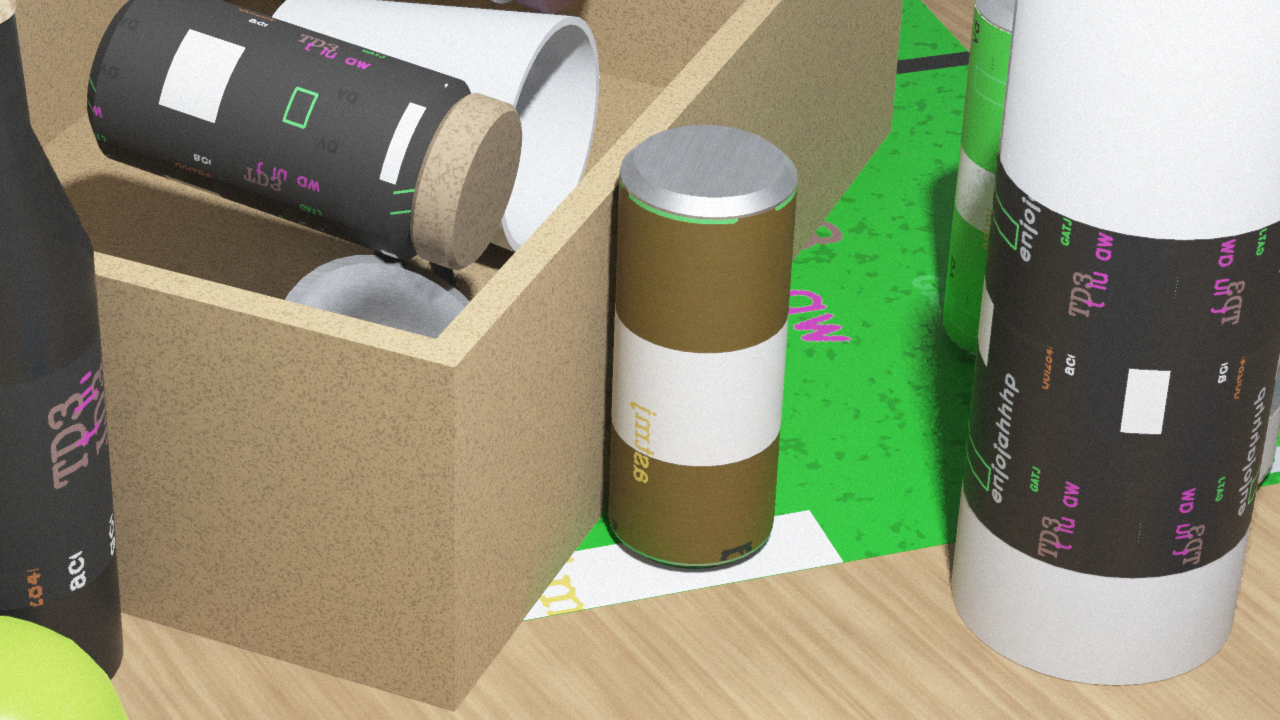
**What is the depth separation between the jar at <305, 128> and the point at <117, 240>, the farther of the two, in cm?**
Roughly 15.3 centimeters.

**What is the depth separation between the point at <39, 312> and the point at <872, 146>, the farther of the two, in cm?**
Roughly 36.8 centimeters.

**What is the depth separation between the point at <793, 185> and the point at <901, 71>, the farther of the two, in cm?**
Roughly 35.2 centimeters.

**Please tell me the depth of the can at <700, 343> as seen from the camera. [cm]**
The depth is 89.8 centimeters.

**Looking at this photo, what's the depth of the point at <1191, 242>, in cm?**
The camera is 82.2 centimeters from the point at <1191, 242>.

**How distant is the point at <872, 146> from the jar at <305, 128>, in cm?**
My estimate is 30.2 centimeters.

**How far is the point at <1181, 102> from where the picture was taken, in cm?**
Close to 79.9 centimeters.

**How distant is the can at <700, 343> from the point at <1181, 102>, in cm?**
Around 17.2 centimeters, point to point.

